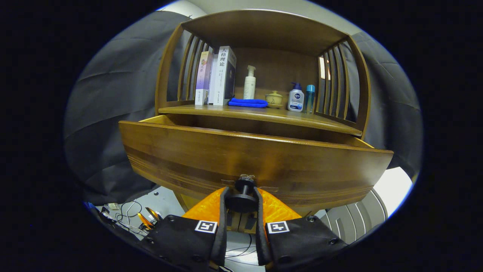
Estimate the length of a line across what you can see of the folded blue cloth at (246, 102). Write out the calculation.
Physical span ≈ 12.9 cm
Opposite edges: (228, 101), (267, 104)
Apparent span = √((267 - 228)² + (104 - 101)²) = 39 px
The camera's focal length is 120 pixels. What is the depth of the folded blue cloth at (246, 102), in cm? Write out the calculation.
Distance from the camera = focal length · physical span / apparent span = 120 · 12.9 / 39 = 39.7 cm
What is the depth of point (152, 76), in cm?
56.5
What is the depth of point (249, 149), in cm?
13.3
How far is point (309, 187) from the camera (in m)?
0.140
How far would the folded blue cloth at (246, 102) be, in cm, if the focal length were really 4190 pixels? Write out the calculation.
Distance from the camera = focal length · physical span / apparent span = 4190 · 12.9 / 39 = 1385.9 cm
